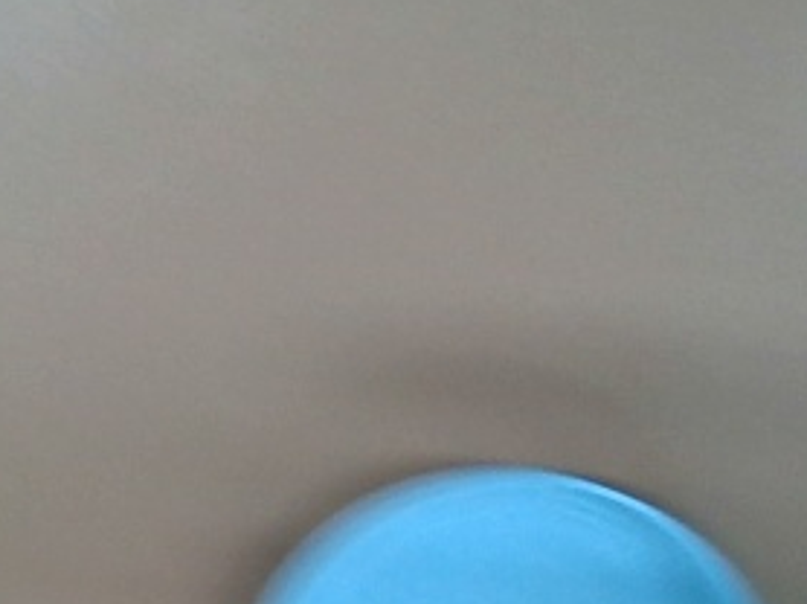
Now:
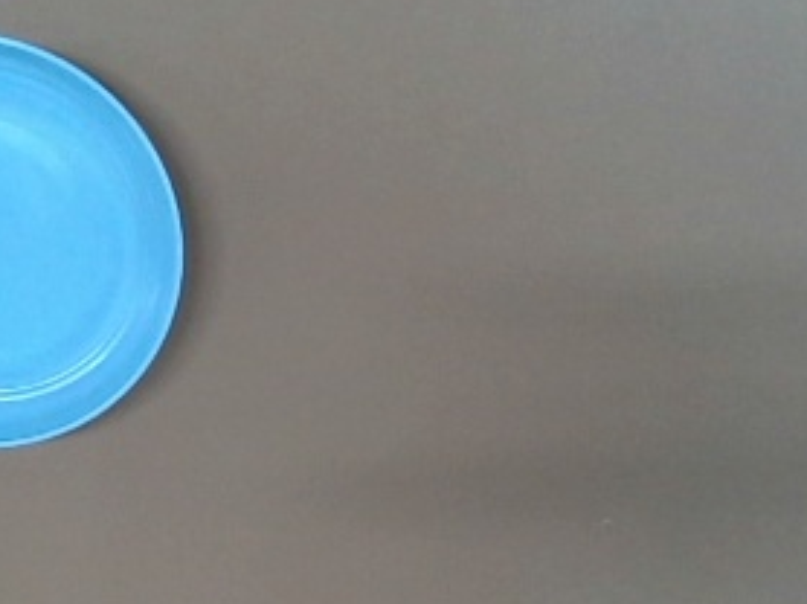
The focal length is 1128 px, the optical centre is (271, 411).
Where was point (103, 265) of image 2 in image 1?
out of view
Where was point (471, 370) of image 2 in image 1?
out of view
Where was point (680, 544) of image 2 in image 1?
out of view
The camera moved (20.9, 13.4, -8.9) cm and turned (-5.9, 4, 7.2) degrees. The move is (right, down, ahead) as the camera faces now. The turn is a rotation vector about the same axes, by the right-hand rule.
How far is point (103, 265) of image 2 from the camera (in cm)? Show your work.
Match in image 1: out of view, so can't triangulate
Depth ≈ 55.4 cm
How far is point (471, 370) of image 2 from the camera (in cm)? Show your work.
Match in image 1: out of view, so can't triangulate
Depth ≈ 58.5 cm
